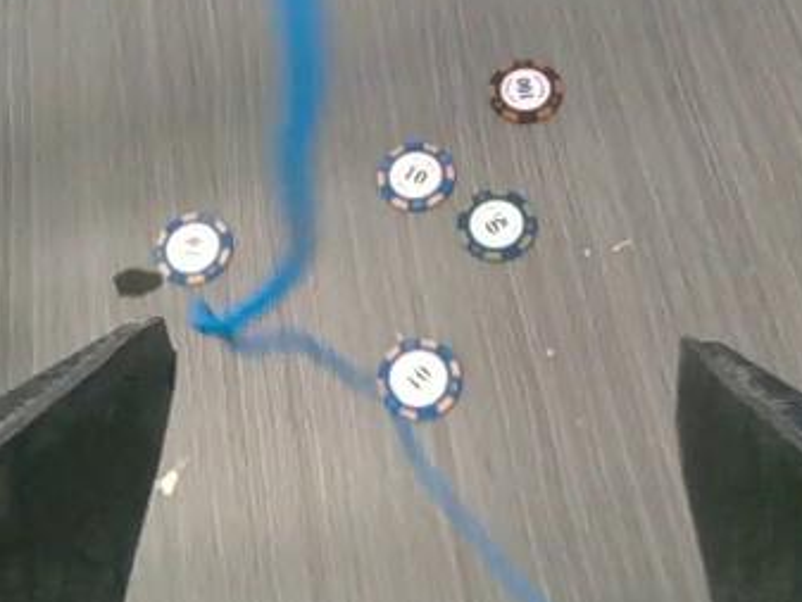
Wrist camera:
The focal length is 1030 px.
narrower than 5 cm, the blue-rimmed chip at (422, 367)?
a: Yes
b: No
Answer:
a
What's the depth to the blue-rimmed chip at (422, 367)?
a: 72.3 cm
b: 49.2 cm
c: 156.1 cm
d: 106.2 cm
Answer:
b
